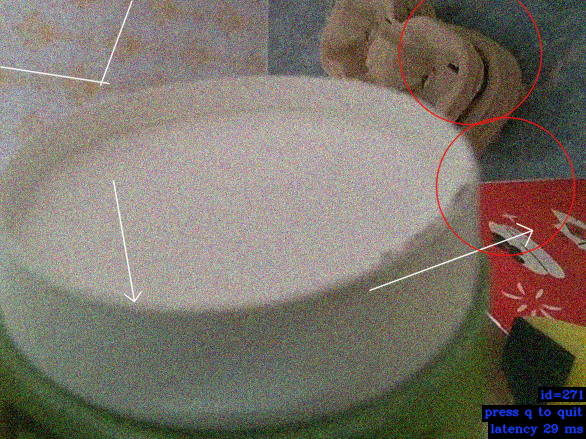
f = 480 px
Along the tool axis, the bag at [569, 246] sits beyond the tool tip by 15 centimetres.
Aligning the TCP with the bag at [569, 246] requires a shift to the right.
